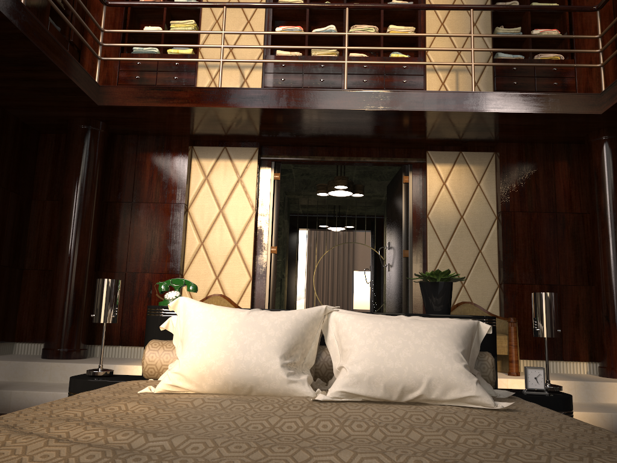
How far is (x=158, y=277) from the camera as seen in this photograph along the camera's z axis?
4.51 metres

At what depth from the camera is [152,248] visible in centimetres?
456

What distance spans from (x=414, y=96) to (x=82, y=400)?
331 cm

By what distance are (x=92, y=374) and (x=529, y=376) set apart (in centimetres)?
171

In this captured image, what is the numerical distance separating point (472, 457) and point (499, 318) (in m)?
3.54

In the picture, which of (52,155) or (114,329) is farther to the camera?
(52,155)

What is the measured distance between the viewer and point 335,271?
6.49 meters

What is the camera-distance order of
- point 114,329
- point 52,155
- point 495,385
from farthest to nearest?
point 52,155 > point 114,329 > point 495,385

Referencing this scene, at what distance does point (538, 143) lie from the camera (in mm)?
4614

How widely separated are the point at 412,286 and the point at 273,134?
1.79 metres

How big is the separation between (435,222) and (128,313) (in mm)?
2721

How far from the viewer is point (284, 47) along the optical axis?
418 centimetres

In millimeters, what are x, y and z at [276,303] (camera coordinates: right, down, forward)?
(-363, 825, 6125)

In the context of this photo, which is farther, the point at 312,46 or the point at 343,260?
the point at 343,260

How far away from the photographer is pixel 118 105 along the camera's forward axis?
13.4 ft

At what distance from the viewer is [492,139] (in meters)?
4.56

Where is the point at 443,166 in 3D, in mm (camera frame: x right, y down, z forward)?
(1182, -569, 4691)

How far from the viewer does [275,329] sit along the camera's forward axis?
1619 millimetres

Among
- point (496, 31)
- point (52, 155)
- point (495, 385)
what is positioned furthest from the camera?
point (496, 31)

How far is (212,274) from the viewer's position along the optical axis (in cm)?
460

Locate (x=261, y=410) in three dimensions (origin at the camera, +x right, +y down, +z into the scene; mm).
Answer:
(-116, 444, 1328)

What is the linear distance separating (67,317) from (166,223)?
107 centimetres

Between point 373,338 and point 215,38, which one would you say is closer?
point 373,338
